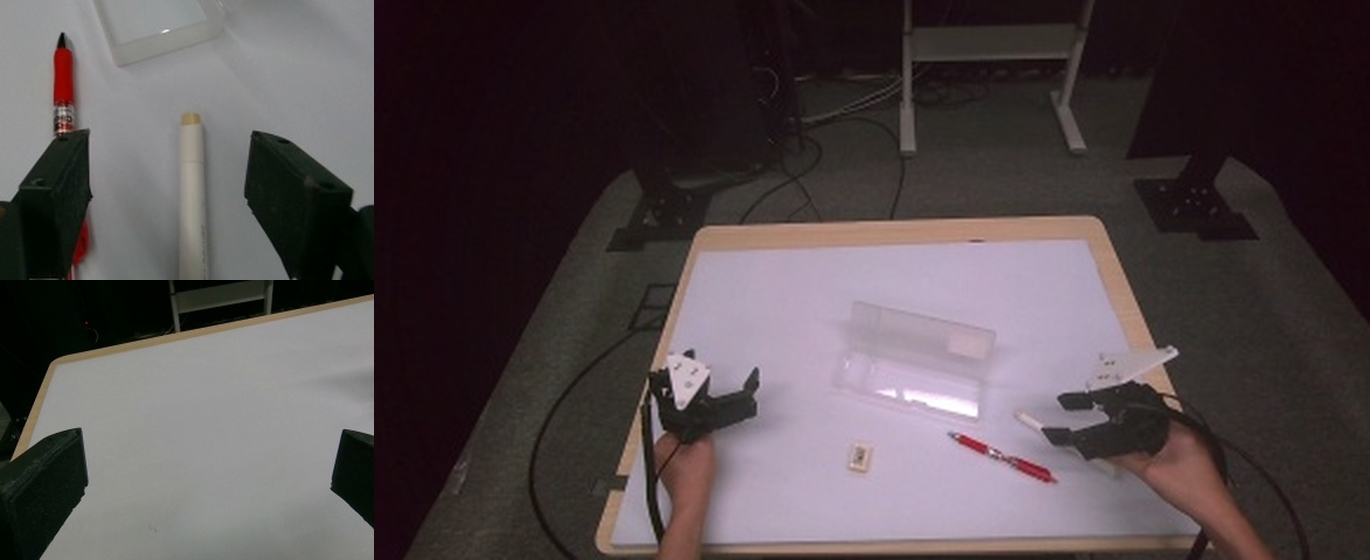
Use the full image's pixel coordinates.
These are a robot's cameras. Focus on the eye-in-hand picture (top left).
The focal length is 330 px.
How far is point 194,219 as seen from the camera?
0.158m

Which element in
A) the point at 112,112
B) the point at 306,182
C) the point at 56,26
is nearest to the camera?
the point at 306,182

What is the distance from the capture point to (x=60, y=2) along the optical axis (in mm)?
215

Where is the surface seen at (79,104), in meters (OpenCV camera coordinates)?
(-0.064, -0.021, 0.185)

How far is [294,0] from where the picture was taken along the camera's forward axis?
8.94 inches

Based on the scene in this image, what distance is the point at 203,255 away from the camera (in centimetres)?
15.3

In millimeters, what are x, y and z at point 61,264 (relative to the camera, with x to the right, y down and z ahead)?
(-29, 29, 72)

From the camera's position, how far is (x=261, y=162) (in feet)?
0.322

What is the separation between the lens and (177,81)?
0.643ft

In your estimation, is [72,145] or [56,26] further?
[56,26]

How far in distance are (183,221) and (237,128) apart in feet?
0.200

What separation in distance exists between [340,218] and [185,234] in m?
0.090

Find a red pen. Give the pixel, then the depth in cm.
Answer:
(63, 88), 17.8 cm

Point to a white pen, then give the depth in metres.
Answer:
(191, 197), 0.162 metres

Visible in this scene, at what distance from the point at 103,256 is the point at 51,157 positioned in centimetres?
9.1

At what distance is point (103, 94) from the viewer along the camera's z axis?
0.189 m

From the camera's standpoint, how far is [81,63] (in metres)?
0.196

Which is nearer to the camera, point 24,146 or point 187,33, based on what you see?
point 24,146
